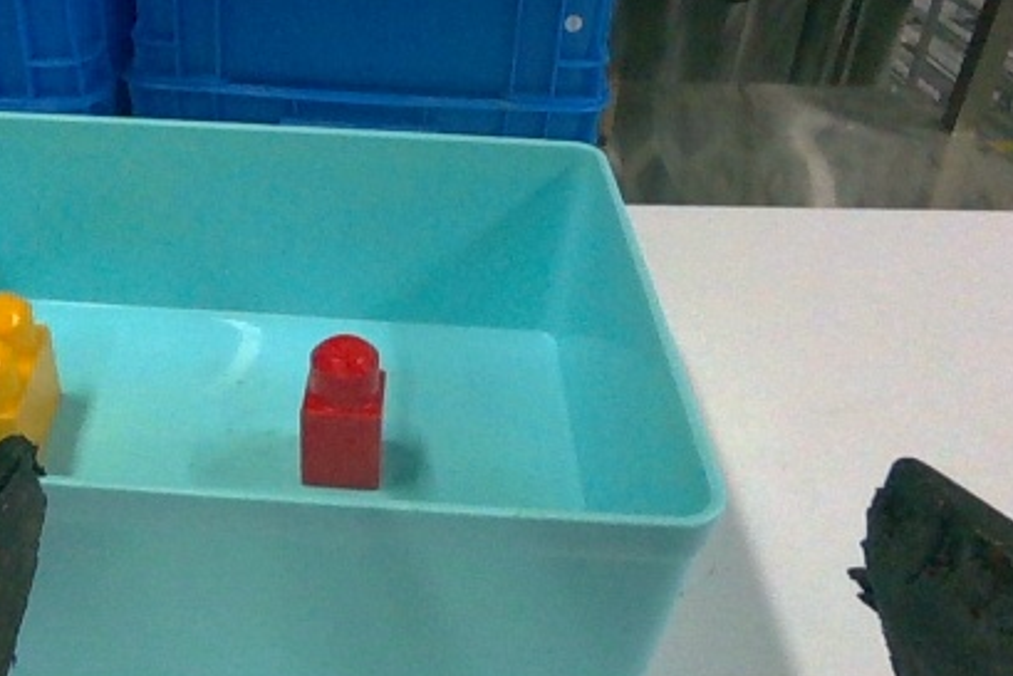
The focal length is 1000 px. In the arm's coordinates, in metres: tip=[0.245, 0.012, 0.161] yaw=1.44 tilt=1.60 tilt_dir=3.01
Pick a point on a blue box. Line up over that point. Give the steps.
Blue box: pixel (300, 588)
Spot straight below the gripper: below the image
Error right in the image: about -0.028 m
Error up in the image: about 0.108 m
Image right, in the arm's axes = (cos(yaw), sin(yaw)) = (cos(1.44), sin(1.44)) = (0.130, 0.991)
Image up, in the arm's axes = (-sin(yaw), cos(yaw)) = (-0.991, 0.130)
Move = error right * image right + error up * image up = -0.028 * (0.130, 0.991) + 0.108 * (-0.991, 0.130) = (-0.111, -0.014) m
Target = tip + move = (0.245, 0.012) + (-0.111, -0.014) = (0.134, -0.002) m
Length of the move = sqrt((-0.111)^2 + (-0.014)^2) = 0.112 m
Lined up already (within 0.02 m)? 0.112 >= 0.02, so no
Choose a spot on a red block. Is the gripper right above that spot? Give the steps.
Red block: pixel (340, 409)
Spot straight below the gripper: below the image
Error right in the image: about -0.022 m
Error up in the image: about 0.214 m
Image right, in the arm's axes = (cos(yaw), sin(yaw)) = (cos(1.44), sin(1.44)) = (0.130, 0.991)
Image up, in the arm's axes = (-sin(yaw), cos(yaw)) = (-0.991, 0.130)
Move = error right * image right + error up * image up = -0.022 * (0.130, 0.991) + 0.214 * (-0.991, 0.130) = (-0.215, 0.006) m
Target = tip + move = (0.245, 0.012) + (-0.215, 0.006) = (0.030, 0.018) m
Length of the move = sqrt((-0.215)^2 + 0.006^2) = 0.215 m
Lined up (within 0.02 m)? 0.215 >= 0.02, so no
